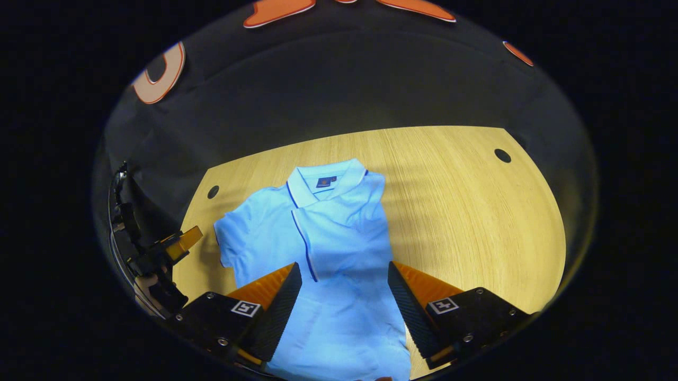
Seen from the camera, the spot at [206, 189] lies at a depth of 46cm.
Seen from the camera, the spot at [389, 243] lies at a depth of 24cm.
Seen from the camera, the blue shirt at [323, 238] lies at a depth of 26cm.
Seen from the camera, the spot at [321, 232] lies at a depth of 27cm.
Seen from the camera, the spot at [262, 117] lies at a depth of 36cm.
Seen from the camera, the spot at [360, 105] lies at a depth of 34cm.
